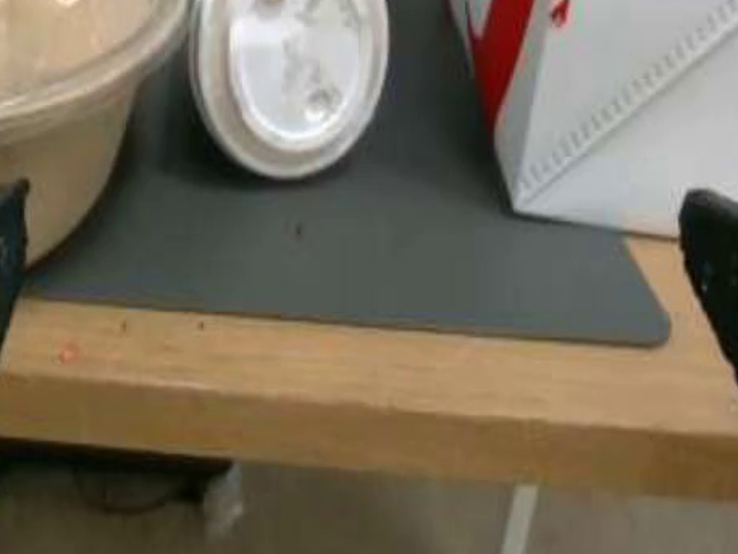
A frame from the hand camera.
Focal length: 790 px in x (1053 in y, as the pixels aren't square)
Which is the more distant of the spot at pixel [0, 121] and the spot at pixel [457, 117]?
the spot at pixel [457, 117]
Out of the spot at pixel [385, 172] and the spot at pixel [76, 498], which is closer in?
the spot at pixel [385, 172]
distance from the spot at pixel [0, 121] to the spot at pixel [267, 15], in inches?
5 in
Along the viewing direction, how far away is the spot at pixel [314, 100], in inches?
14 in
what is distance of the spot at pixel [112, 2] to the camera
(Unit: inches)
13 in
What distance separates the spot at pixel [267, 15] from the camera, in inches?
13 in
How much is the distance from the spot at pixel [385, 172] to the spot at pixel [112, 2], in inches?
6 in
